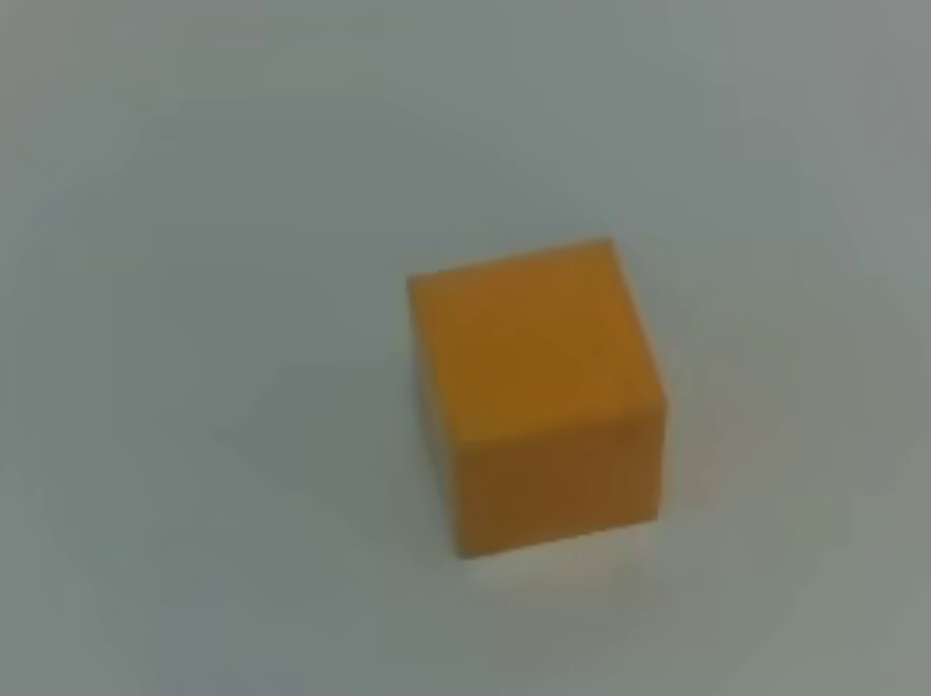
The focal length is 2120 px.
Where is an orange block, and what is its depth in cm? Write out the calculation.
Pixel: (547, 407)
Edge pixels: (516, 256), (573, 534)
Size in the image = sqrt((573 - 516)**2 + (534 - 256)**2) = 284 px
Real size ~ 5.3 cm
Distance from the camera = focal length * real size / size in the image = 2120 * 5.3 / 284 = 39.6 cm
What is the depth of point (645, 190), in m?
0.447
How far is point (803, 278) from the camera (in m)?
0.431
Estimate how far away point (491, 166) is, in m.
0.454
